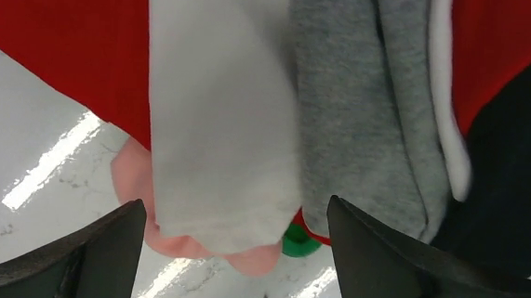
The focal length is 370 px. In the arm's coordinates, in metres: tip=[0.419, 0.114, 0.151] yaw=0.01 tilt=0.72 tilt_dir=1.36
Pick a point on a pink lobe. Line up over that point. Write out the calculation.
Pink lobe: at (136, 191)
Where the gripper would land: (225, 194)
Error right in the image ≈ -0.044 m
Error up in the image ≈ -0.007 m
Image right, in the arm's axes = (cos(yaw), sin(yaw)) = (cos(0.01), sin(0.01)) = (1.000, 0.010)
Image up, in the arm's axes = (-sin(yaw), cos(yaw)) = (-0.010, 1.000)
Move = error right * image right + error up * image up = -0.044 * (1.000, 0.010) + (-0.007) * (-0.010, 1.000) = (-0.044, -0.007) m
New position = tip + move = (0.419, 0.114) + (-0.044, -0.007) = (0.375, 0.107) m
Distance to move = sqrt((-0.044)^2 + (-0.007)^2) = 0.045 m
Lined up to begin with (within 0.02 m)? 0.045 >= 0.02, so no
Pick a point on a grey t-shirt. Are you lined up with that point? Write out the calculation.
Grey t-shirt: at (354, 79)
Where the gripper would land: (225, 194)
Error right in the image ≈ 0.062 m
Error up in the image ≈ 0.053 m
Image right, in the arm's axes = (cos(yaw), sin(yaw)) = (cos(0.01), sin(0.01)) = (1.000, 0.010)
Image up, in the arm's axes = (-sin(yaw), cos(yaw)) = (-0.010, 1.000)
Move = error right * image right + error up * image up = 0.062 * (1.000, 0.010) + 0.053 * (-0.010, 1.000) = (0.061, 0.054) m
New position = tip + move = (0.419, 0.114) + (0.061, 0.054) = (0.480, 0.168) m
Distance to move = sqrt(0.061^2 + 0.054^2) = 0.081 m
Lined up (within 0.02 m)? 0.081 >= 0.02, so no
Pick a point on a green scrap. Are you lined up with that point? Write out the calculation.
Green scrap: at (294, 239)
Where the gripper would land: (225, 194)
Error right in the image ≈ 0.055 m
Error up in the image ≈ -0.049 m
Image right, in the arm's axes = (cos(yaw), sin(yaw)) = (cos(0.01), sin(0.01)) = (1.000, 0.010)
Image up, in the arm's axes = (-sin(yaw), cos(yaw)) = (-0.010, 1.000)
Move = error right * image right + error up * image up = 0.055 * (1.000, 0.010) + (-0.049) * (-0.010, 1.000) = (0.055, -0.048) m
New position = tip + move = (0.419, 0.114) + (0.055, -0.048) = (0.474, 0.066) m
Distance to move = sqrt(0.055^2 + (-0.048)^2) = 0.073 m
Lined up (within 0.02 m)? 0.073 >= 0.02, so no
